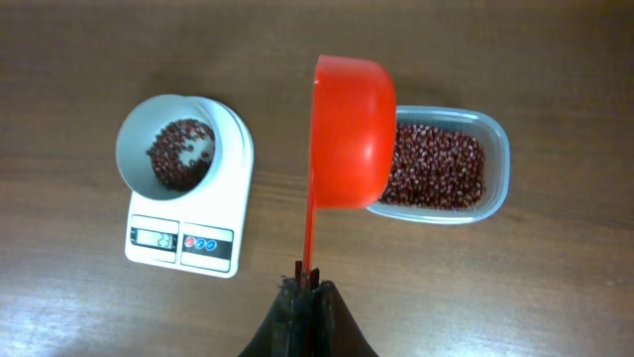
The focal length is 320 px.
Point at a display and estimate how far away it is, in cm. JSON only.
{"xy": [153, 238], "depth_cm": 41.8}
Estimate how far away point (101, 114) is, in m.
0.467
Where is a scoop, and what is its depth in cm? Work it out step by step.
Position in the image: (353, 117)
Edges: (309, 163), (390, 167)
Size in the image = √((390 − 309)² + (167 − 163)²) = 81 px
Actual size ≈ 2.6 cm
Depth = focal length × actual size / size in the image = 320 × 2.6 / 81 = 10.3 cm
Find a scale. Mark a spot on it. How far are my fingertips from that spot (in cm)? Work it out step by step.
Where the fingertips would meet: pixel (313, 296), depth ≈ 9.5 cm
Scale: pixel (183, 231), depth ≈ 41.1 cm
Ahead = object depth − fingertip depth = 41.1 − 9.5 = 31.6 cm
Right of the fingertips ≈ -16.7 cm
Down from the fingertips ≈ 3.3 cm
Straight-line distance = √(ahead² + right² + down²) = √(31.6² + (-16.7)² + 3.3²) = 35.9 cm
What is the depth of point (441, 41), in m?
0.422
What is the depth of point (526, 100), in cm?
40.1
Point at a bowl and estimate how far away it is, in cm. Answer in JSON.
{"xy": [468, 122], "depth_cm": 34.0}
